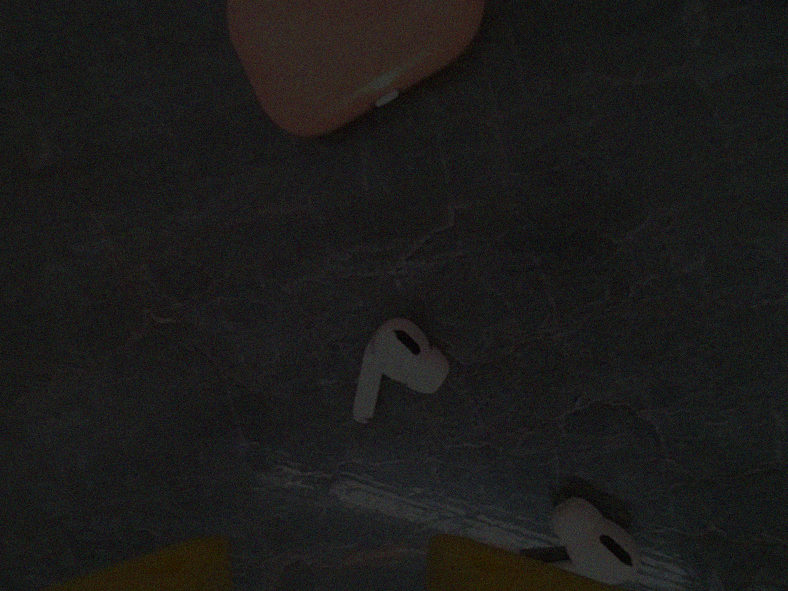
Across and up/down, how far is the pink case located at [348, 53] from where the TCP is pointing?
Right 0.2 inches; up 3.0 inches.

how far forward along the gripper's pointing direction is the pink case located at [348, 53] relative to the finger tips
3.1 inches.

